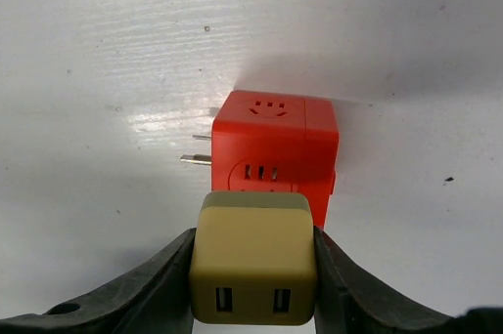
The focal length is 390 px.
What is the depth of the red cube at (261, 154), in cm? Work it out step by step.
Real span ≈ 5.8 cm
Opposite edges: (211, 148), (335, 165)
Span in pixels = √((335 − 211)² + (165 − 148)²) = 125 px
Distance = focal length × real span ÷ span in pixels = 390 × 5.8 ÷ 125 = 18.1 cm
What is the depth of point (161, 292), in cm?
9.4
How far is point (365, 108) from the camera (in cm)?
22.4
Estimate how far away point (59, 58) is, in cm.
22.2
